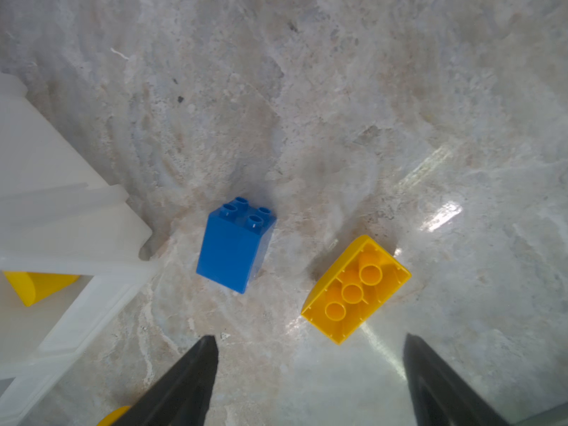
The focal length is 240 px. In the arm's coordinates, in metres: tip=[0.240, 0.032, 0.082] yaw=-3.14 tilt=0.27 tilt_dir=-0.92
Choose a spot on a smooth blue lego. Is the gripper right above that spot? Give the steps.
Smooth blue lego: at (239, 227)
Where the gripper would land: (331, 279)
Error right in the image ≈ -0.051 m
Error up in the image ≈ 0.033 m
Image right, in the arm's axes = (cos(yaw), sin(yaw)) = (cos(-3.14), sin(-3.14)) = (-1.000, -0.002)
Image up, in the arm's axes = (-sin(yaw), cos(yaw)) = (0.002, -1.000)
Move = error right × image right + error up × image up = -0.051 × (-1.000, -0.002) + 0.033 × (0.002, -1.000) = (0.051, -0.033) m
New position = tip + move = (0.240, 0.032) + (0.051, -0.033) = (0.291, -0.001) m
Length of the move = √(0.051² + (-0.033)²) = 0.061 m
Lined up (within 0.02 m)? 0.061 ≥ 0.02, so no
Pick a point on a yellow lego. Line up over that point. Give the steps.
Yellow lego: at (365, 277)
Where the gripper would land: (331, 279)
Error right in the image ≈ 0.019 m
Error up in the image ≈ 0.004 m
Image right, in the arm's axes = (cos(yaw), sin(yaw)) = (cos(-3.14), sin(-3.14)) = (-1.000, -0.002)
Image up, in the arm's axes = (-sin(yaw), cos(yaw)) = (0.002, -1.000)
Move = error right × image right + error up × image up = 0.019 × (-1.000, -0.002) + 0.004 × (0.002, -1.000) = (-0.019, -0.004) m
New position = tip + move = (0.240, 0.032) + (-0.019, -0.004) = (0.221, 0.028) m
Length of the move = √((-0.019)² + (-0.004)²) = 0.019 m
Lined up to begin with (within 0.02 m)? 0.019 < 0.02, so yes
